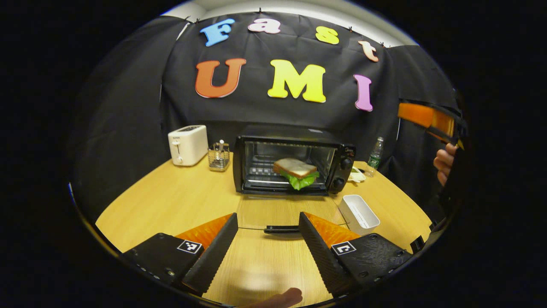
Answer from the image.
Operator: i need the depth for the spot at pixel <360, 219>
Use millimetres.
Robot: 261 millimetres
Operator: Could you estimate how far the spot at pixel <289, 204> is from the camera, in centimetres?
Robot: 34.2 centimetres
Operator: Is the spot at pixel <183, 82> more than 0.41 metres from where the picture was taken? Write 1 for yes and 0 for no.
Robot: 1
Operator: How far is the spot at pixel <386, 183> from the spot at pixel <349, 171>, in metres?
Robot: 0.332 metres
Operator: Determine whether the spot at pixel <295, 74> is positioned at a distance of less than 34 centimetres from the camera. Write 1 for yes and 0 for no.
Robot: 0
